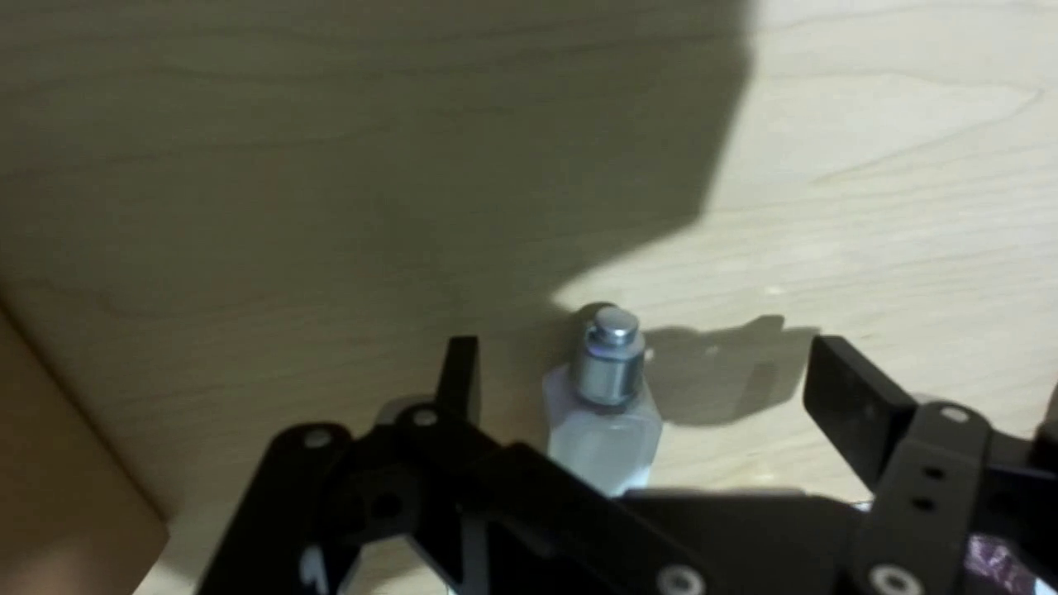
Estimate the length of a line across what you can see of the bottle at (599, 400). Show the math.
Actual span ≈ 2.9 cm
Opposite edges: (545, 404), (653, 398)
Span in the image = √((653 − 545)² + (404 − 398)²) = 108 px
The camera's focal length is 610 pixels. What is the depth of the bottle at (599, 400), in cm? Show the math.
Depth = focal length × actual span ÷ span in the image = 610 × 2.9 ÷ 108 = 16.4 cm
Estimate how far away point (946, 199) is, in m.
0.159
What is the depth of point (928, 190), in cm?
15.6
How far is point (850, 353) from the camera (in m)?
0.145
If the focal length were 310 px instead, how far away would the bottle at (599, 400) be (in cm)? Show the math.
Depth = focal length × actual span ÷ span in the image = 310 × 2.9 ÷ 108 = 8.3 cm
